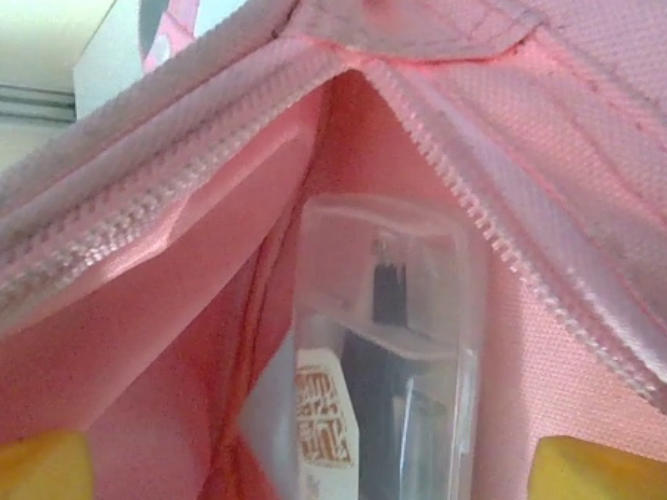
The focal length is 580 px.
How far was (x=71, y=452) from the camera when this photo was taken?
3.36 inches

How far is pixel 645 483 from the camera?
0.076 meters

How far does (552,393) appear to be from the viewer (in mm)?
111

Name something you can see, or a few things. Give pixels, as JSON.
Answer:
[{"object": "clear plastic box", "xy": [387, 388]}]

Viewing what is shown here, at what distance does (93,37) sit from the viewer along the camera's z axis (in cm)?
60.6

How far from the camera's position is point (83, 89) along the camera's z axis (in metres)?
0.640
